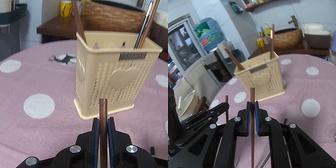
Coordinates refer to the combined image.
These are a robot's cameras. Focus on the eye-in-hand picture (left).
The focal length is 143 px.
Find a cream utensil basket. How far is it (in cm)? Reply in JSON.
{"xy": [115, 78], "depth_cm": 23.2}
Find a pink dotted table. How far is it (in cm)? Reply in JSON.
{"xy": [33, 138], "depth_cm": 22.1}
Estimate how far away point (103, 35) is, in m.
0.245
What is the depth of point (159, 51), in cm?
23.2
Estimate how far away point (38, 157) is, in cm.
19.7
